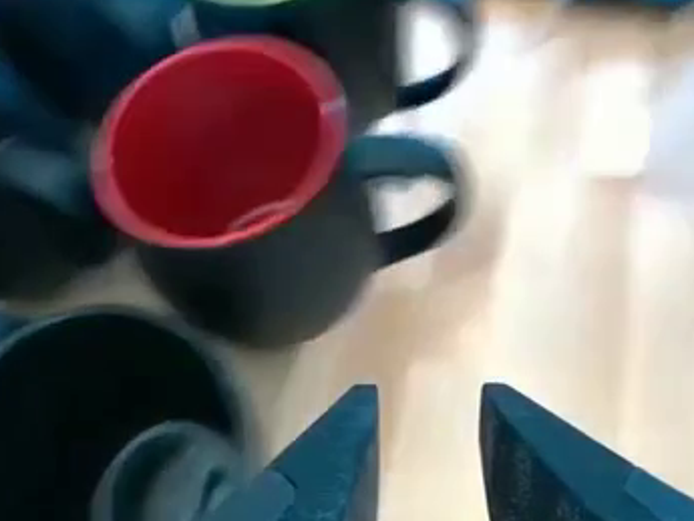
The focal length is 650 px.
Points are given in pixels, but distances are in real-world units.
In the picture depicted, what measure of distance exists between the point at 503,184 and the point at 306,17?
25.4 centimetres

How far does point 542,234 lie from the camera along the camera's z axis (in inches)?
18.08

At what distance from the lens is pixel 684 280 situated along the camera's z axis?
1.410ft

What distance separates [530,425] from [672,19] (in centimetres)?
53.3

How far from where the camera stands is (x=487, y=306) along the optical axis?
17.42 inches

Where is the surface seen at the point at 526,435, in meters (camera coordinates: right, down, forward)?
(0.023, 0.023, 0.082)

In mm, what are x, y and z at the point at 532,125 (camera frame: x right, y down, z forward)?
(142, -102, 497)

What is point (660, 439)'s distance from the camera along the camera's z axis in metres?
0.389

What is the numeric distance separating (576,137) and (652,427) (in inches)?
8.59

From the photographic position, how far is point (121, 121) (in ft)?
0.798

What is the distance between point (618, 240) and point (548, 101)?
0.413 ft

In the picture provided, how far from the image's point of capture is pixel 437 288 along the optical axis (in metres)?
0.453

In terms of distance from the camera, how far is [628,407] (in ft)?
1.311

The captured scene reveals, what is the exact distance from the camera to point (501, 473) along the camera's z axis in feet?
0.292

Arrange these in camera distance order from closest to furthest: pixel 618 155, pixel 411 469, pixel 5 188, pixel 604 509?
1. pixel 604 509
2. pixel 5 188
3. pixel 411 469
4. pixel 618 155

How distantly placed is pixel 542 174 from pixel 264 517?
453mm

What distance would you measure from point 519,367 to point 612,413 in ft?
0.208

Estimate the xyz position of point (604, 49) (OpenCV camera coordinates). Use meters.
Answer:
(0.204, -0.166, 0.515)

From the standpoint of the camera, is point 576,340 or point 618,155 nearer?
point 576,340

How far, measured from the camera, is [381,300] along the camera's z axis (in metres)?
0.455

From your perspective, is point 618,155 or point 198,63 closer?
point 198,63

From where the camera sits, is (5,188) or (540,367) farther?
(540,367)

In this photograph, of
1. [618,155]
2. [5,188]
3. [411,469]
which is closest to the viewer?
[5,188]
